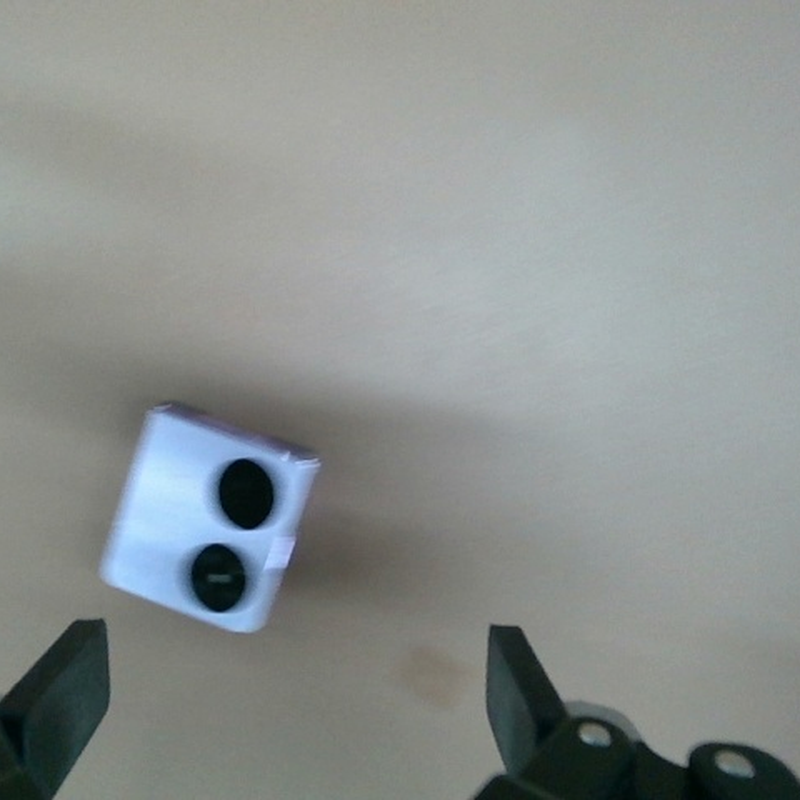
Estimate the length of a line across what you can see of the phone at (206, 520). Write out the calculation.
Real span ≈ 8.5 cm
Edge pixels: (175, 611), (238, 430)
Apparent span = √((238 - 175)² + (611 - 430)²) = 192 px
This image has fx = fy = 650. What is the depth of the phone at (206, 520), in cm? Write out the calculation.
Distance = focal length × real span / apparent span = 650 × 8.5 / 192 = 28.8 cm
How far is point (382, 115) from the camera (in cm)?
28.0
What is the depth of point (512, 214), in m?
0.28
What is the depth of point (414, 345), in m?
0.29
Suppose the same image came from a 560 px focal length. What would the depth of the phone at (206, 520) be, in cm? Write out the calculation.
Distance = focal length × real span / apparent span = 560 × 8.5 / 192 = 24.8 cm
